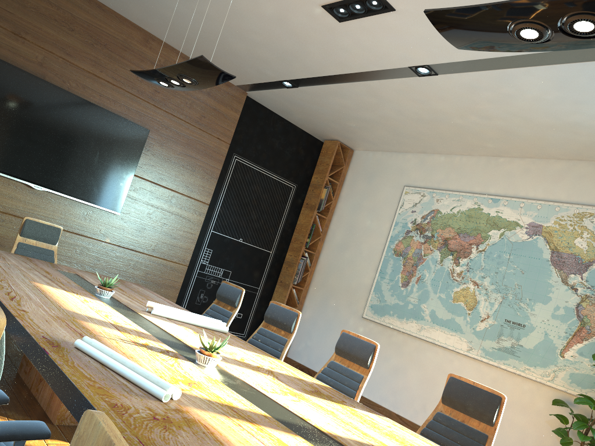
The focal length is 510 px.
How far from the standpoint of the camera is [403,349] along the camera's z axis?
6.96m

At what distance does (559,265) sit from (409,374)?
2.31 metres

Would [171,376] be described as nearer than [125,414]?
No

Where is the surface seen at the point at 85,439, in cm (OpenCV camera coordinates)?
(-30, 27, 72)

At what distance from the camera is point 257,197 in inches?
319

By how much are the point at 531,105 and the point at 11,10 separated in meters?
5.47

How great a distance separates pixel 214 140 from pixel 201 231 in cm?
133

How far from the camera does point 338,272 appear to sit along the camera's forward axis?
8.17m

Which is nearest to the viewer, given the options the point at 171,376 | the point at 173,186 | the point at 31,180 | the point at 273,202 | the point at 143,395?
the point at 143,395

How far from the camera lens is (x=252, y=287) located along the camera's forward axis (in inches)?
328

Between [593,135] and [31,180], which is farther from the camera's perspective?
[31,180]

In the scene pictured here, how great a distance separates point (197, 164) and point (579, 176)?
15.9ft

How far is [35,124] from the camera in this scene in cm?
573

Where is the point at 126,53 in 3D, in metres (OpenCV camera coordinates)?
(-2.10, -2.37, 6.31)

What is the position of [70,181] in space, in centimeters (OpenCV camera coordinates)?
(-269, -77, 608)

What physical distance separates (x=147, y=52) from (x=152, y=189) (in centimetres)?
172

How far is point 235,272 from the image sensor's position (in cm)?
807

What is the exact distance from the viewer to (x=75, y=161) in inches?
239

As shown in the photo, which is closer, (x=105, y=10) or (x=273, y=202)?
(x=105, y=10)

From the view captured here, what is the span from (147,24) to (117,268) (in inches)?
120

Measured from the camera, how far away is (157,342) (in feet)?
9.45

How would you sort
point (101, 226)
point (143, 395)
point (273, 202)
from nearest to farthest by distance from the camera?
point (143, 395) < point (101, 226) < point (273, 202)

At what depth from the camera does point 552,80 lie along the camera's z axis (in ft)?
14.7
